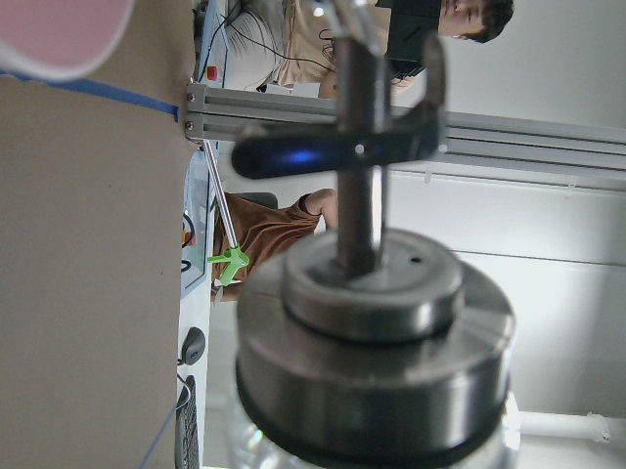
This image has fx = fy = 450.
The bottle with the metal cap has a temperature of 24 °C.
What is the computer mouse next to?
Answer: The computer mouse is next to a black keyboard.
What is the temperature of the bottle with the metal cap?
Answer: The bottle's temperature is 24 °C.
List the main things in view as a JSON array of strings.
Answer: ["metal cap with a spout", "aluminium rail", "people", "computer mouse", "keyboard", "bright green part", "blue tape", "pink round object", "brown surface", "white wall"]
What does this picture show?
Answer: A sideways view of a workspace with a shiny metal bottle cap and spout close to the camera, and people, a metal rail and computer gear behind it.
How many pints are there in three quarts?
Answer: Six pints
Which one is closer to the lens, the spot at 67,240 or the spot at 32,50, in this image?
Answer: The spot at 32,50.
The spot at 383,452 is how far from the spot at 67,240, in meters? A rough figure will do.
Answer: 0.27 m.
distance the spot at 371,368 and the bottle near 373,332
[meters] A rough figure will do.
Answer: 0.01 m.
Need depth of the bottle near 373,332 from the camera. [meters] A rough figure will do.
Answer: 0.14 m.
